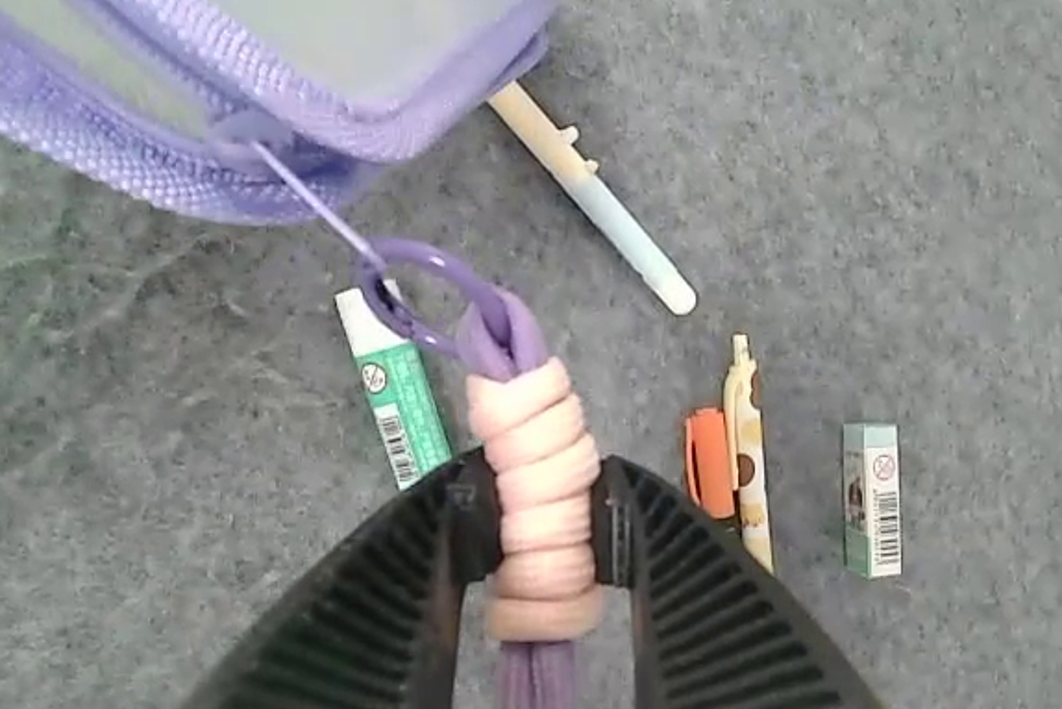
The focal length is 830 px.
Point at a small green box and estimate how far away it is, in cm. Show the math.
Pixel: (874, 495)
Edges: (869, 422), (874, 577)
Apparent size = sqrt((874 - 869)^2 + (577 - 422)^2) = 155 px
Physical size ≈ 6.0 cm
Depth = focal length * physical size / apparent size = 830 * 6.0 / 155 = 32.1 cm
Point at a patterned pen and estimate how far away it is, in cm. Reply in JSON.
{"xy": [740, 456], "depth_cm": 31.5}
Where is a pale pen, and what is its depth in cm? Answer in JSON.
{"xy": [594, 204], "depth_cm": 29.5}
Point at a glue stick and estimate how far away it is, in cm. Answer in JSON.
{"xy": [391, 391], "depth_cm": 26.2}
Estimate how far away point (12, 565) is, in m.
0.243
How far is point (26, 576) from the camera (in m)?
0.244
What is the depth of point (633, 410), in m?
0.310
